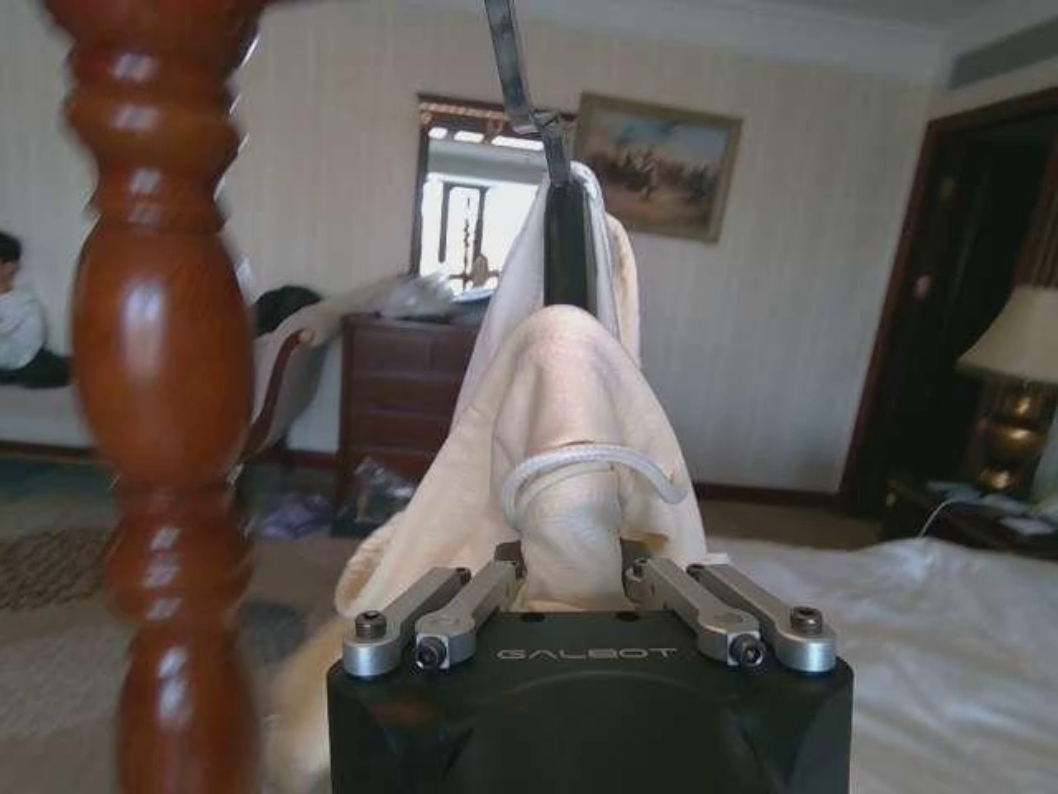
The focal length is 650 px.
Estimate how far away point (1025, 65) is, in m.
2.71
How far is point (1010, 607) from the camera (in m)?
1.36
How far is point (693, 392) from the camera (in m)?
3.54
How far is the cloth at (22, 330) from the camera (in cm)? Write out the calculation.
Actual size: about 38.0 cm
Edges: (22, 288), (22, 366)
Size in the image = 366 - 288 = 78 px
Depth = focal length * actual size / size in the image = 650 * 38.0 / 78 = 316.7 cm
